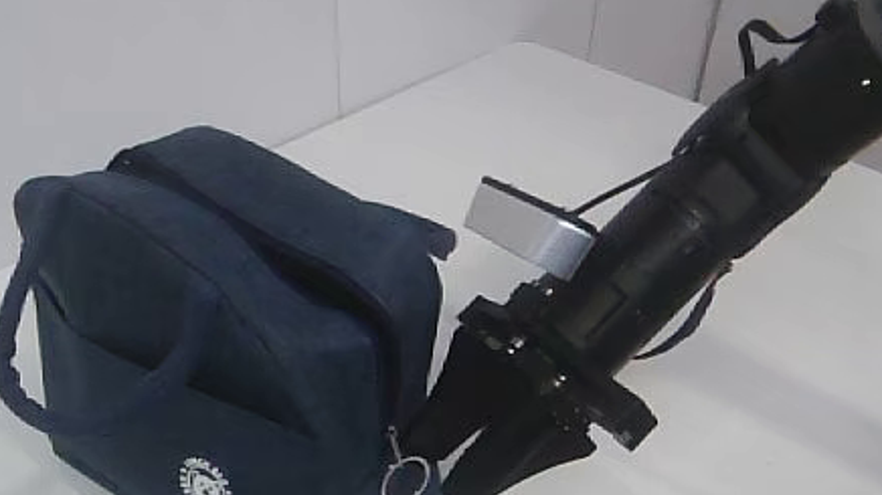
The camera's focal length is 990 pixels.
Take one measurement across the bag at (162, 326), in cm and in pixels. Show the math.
Real span ≈ 19.6 cm
Opposite edges: (19, 264), (396, 428)
Span in the image = √((396 - 19)² + (428 - 264)²) = 411 px
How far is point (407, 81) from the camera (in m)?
0.97
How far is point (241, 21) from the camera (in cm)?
79.4
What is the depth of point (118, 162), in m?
0.49
